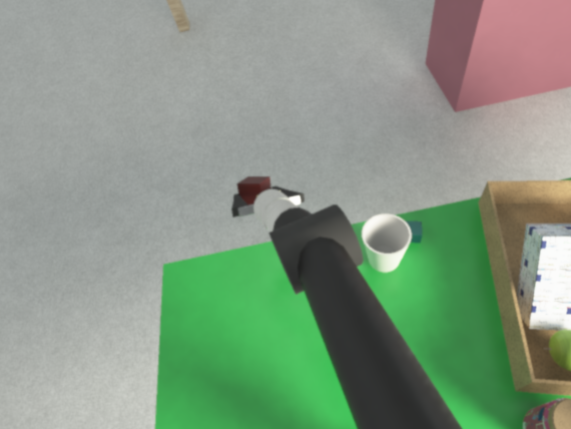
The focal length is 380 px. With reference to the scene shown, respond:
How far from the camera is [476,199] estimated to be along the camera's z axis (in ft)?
2.725

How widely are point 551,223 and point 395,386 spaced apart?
0.716 metres

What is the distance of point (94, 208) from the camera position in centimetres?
218.3

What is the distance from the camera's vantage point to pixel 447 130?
2.080 metres

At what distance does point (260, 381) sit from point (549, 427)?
0.442 m

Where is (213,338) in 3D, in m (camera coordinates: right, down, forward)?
(-0.141, 0.244, 0.755)

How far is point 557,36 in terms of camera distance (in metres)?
1.830

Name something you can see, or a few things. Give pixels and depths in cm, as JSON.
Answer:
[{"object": "block", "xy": [252, 187], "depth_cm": 66.0}, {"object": "jar", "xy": [567, 428], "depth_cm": 49.3}, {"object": "cup", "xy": [386, 241], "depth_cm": 78.9}]

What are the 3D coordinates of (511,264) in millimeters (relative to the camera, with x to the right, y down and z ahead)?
(440, 97, 735)

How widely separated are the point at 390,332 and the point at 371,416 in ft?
0.216

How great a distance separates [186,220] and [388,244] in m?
1.439

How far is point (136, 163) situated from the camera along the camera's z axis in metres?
2.337

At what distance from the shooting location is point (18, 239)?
7.052 ft

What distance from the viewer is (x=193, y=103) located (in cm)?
257.8

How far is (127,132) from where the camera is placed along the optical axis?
2518 millimetres
